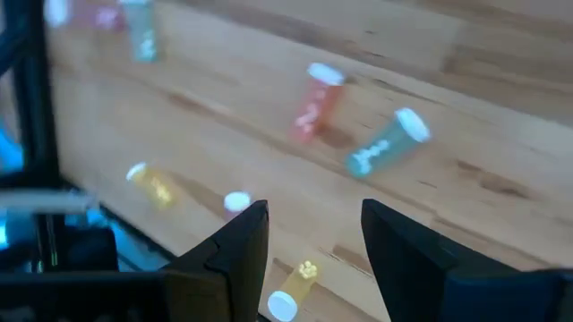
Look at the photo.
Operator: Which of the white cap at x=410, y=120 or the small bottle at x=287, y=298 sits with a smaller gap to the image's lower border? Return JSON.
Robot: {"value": "the small bottle"}
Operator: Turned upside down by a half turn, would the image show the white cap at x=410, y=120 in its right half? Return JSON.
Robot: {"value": "no"}
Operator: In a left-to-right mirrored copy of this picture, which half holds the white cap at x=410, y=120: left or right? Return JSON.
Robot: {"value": "left"}
